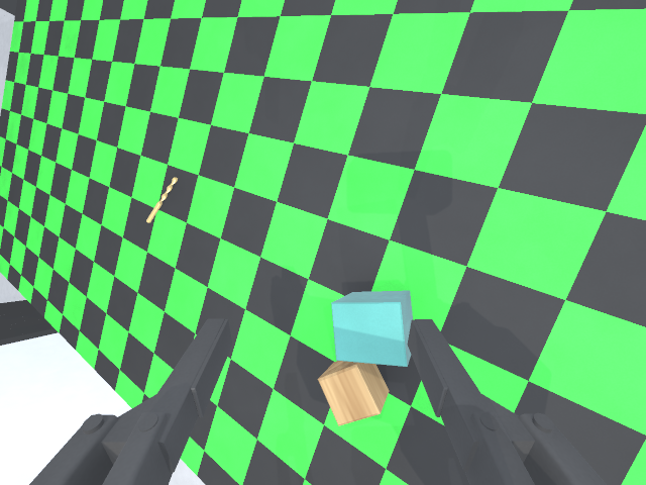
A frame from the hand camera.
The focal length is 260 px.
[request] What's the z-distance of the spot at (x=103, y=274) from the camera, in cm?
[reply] approximately 32.6 cm
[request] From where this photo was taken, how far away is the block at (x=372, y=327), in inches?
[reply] approximately 5.6 in
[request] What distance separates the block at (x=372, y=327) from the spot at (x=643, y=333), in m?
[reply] approximately 0.129 m
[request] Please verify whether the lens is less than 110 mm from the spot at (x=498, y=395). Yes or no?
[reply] no
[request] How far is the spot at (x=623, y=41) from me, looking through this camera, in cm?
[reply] approximately 13.2 cm
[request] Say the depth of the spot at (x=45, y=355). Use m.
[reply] approximately 1.149 m
